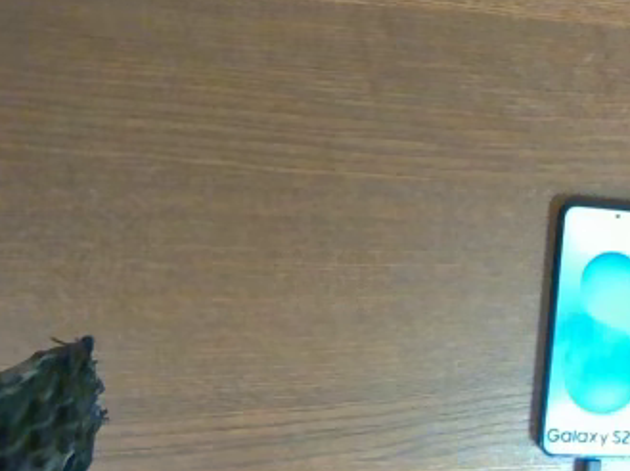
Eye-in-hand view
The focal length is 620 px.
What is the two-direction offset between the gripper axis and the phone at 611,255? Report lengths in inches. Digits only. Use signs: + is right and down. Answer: (5.4, 6.0)
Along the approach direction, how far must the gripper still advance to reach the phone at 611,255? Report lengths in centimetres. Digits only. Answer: 26.1
